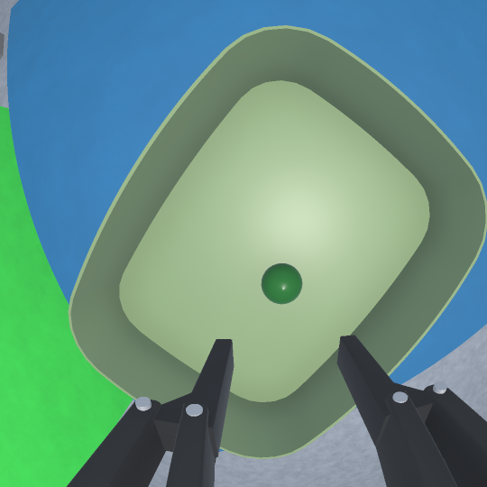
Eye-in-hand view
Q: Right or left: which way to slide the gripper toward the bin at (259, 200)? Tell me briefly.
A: The bin at (259, 200) lies to the gripper's left.
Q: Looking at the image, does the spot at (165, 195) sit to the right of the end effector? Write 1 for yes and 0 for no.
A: 0
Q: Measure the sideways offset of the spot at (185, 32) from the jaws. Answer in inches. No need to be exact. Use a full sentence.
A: The sideways correction needed to align the end effector with the spot at (185, 32) is 4in left.
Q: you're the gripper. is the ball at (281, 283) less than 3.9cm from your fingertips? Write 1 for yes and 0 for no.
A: 0
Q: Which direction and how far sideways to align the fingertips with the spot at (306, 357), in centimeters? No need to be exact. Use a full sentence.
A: Taken left-right from the claw, the spot at (306, 357) is located 3cm right.
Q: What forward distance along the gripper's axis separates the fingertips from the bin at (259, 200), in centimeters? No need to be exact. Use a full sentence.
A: Along the gripper's pointing direction, the bin at (259, 200) lies ahead of the fingertips by 12cm.
